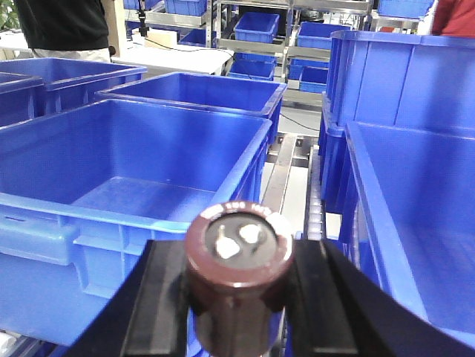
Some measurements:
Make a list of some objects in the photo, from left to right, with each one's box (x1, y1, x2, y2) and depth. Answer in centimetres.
blue plastic bin: [0, 100, 271, 345], 64.9 cm
blue plastic bin: [0, 58, 146, 116], 79.9 cm
blue plastic bin: [0, 72, 43, 127], 67.9 cm
blue plastic bin: [96, 72, 286, 144], 111.1 cm
blue plastic bin: [318, 94, 347, 214], 66.9 cm
blue plastic bin: [327, 31, 475, 129], 57.8 cm
blue plastic bin: [340, 123, 475, 347], 64.1 cm

